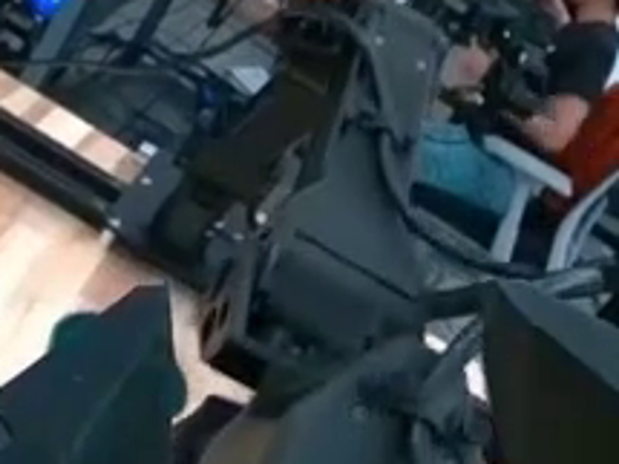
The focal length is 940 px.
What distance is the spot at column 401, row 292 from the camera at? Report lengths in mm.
Roughly 350 millimetres from the viewpoint.
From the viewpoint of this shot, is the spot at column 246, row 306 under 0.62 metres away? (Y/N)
Y
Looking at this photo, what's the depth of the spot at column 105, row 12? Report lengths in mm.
About 2560 millimetres.
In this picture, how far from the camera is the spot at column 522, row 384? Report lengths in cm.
9.7 centimetres, roughly.
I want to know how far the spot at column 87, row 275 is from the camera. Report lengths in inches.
Around 29.7 inches.
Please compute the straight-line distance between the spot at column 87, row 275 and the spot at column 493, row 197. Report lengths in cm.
Looks like 184.8 centimetres.
